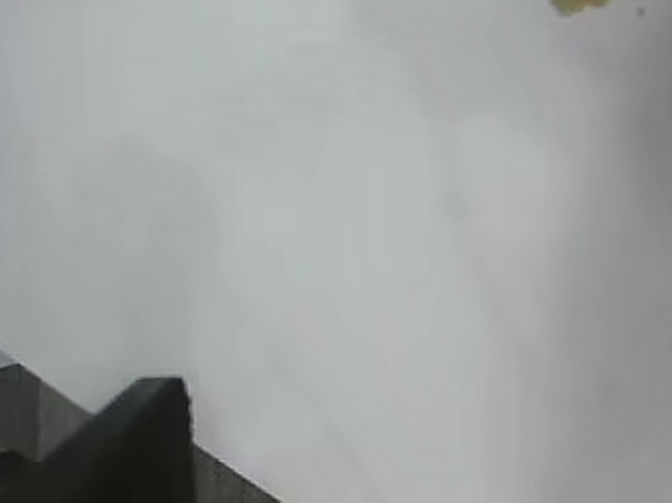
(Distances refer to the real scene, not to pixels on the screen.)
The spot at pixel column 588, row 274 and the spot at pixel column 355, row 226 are 11 centimetres apart.
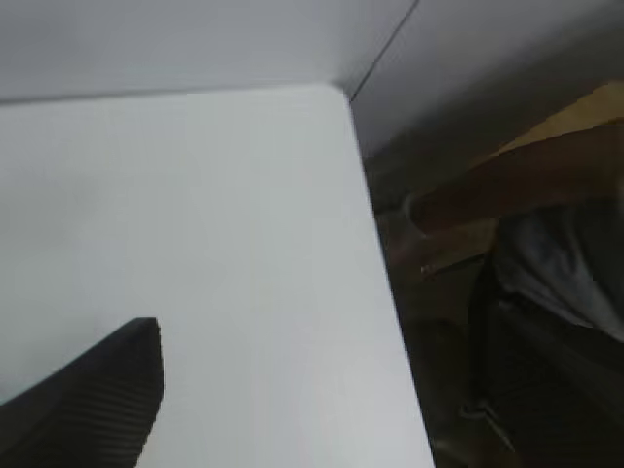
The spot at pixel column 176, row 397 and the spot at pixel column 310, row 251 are 19 centimetres apart.
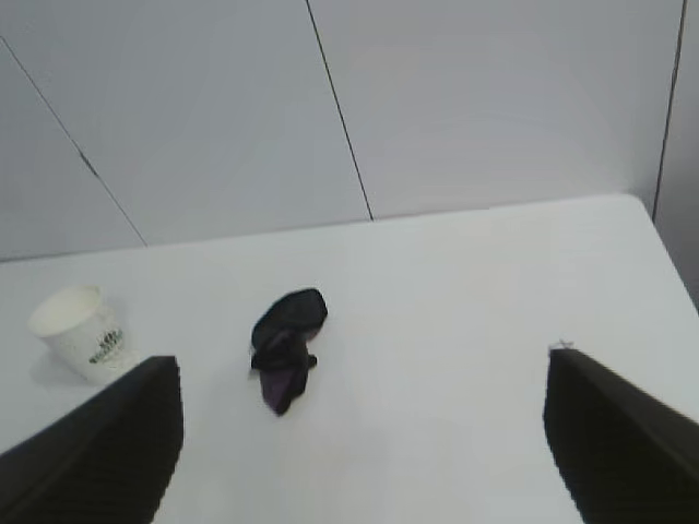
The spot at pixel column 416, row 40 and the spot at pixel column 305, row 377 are 39 centimetres apart.
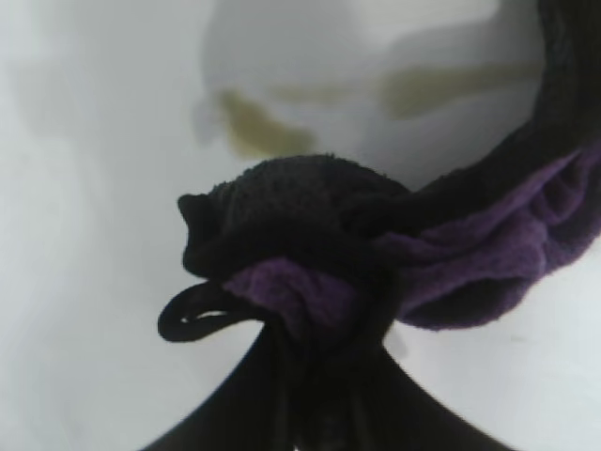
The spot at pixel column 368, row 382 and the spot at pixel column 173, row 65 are 12 centimetres apart.
